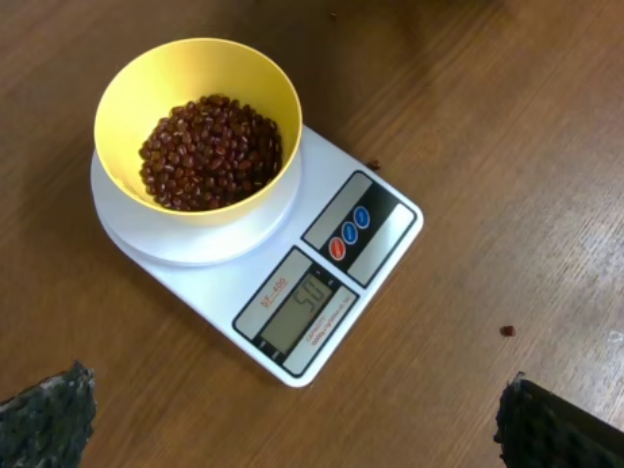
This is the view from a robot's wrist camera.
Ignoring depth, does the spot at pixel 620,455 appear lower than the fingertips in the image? yes
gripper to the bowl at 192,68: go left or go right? left
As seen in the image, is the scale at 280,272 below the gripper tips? no
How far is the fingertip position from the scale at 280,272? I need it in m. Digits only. 0.196
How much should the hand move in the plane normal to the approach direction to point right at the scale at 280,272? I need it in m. left: 0.015, down: 0.072
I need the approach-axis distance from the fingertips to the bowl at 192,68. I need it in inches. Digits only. 9.4
